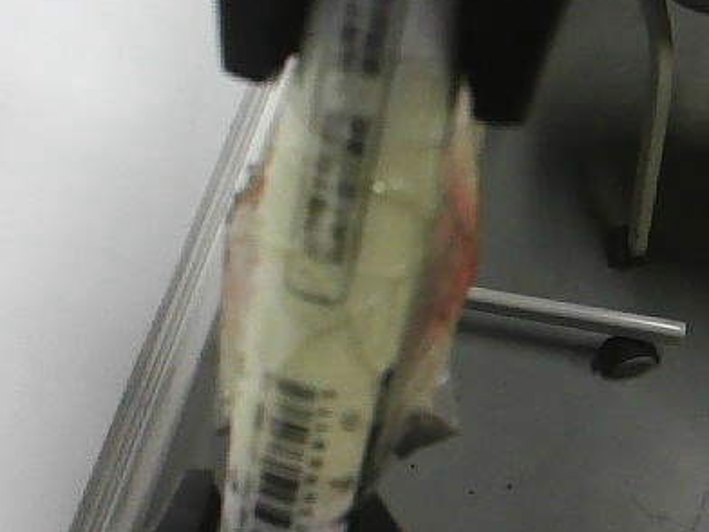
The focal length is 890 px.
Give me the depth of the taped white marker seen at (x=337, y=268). 77 millimeters, roughly.
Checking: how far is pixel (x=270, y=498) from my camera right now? Its depth is about 86 millimeters.
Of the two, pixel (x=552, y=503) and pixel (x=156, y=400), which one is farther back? Pixel (x=552, y=503), I'd say.
